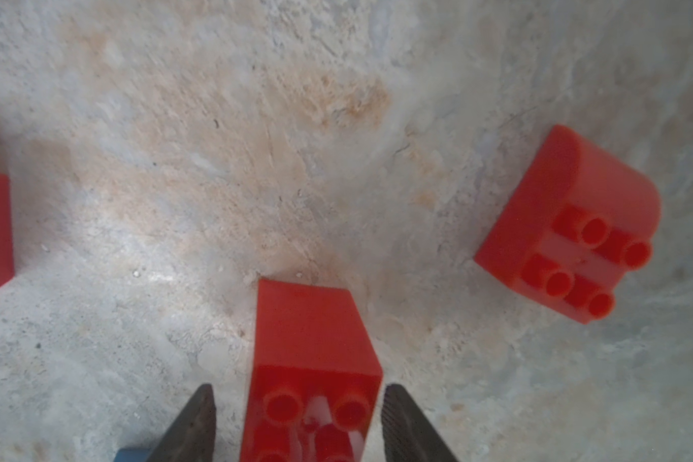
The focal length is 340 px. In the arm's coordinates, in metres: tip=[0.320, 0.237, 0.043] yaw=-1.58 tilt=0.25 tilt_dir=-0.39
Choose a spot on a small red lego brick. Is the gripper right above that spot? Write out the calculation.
Small red lego brick: at (573, 230)
Where the gripper would land: (302, 397)
Gap right in the picture ≈ 0.075 m
Gap up in the picture ≈ 0.044 m
Picture right, in the arm's axes = (cos(yaw), sin(yaw)) = (cos(-1.58), sin(-1.58)) = (-0.009, -1.000)
Picture up, in the arm's axes = (-sin(yaw), cos(yaw)) = (1.000, -0.009)
Move = gap right × picture right + gap up × picture up = 0.075 × (-0.009, -1.000) + 0.044 × (1.000, -0.009) = (0.043, -0.075) m
Goal = tip + move = (0.320, 0.237) + (0.043, -0.075) = (0.363, 0.162) m
Distance to move = √(0.043² + (-0.075)²) = 0.086 m
Lined up (within 0.02 m)? 0.086 ≥ 0.02, so no
